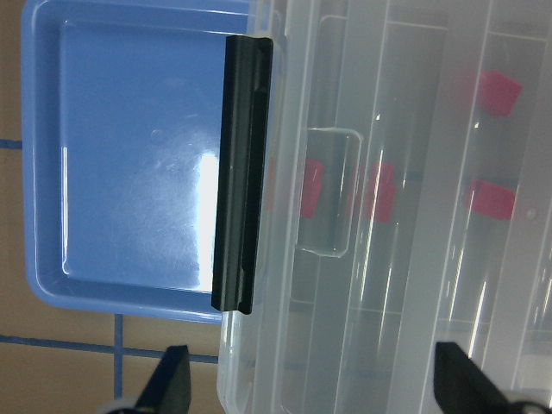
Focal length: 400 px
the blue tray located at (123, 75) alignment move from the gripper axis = 0.175 metres to the left; 0.166 metres up
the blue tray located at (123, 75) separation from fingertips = 0.366 metres
